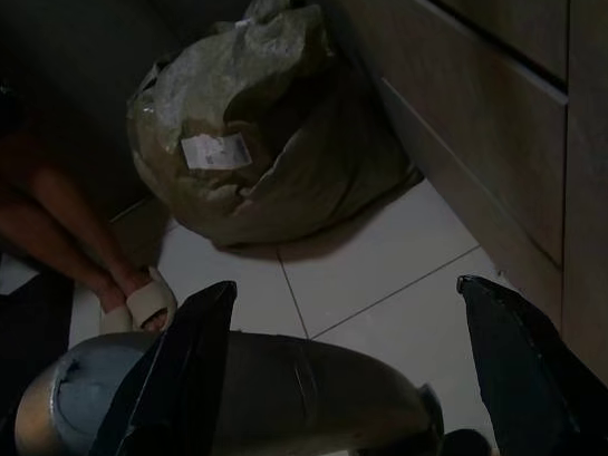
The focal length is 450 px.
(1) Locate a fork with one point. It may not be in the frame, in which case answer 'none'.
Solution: none
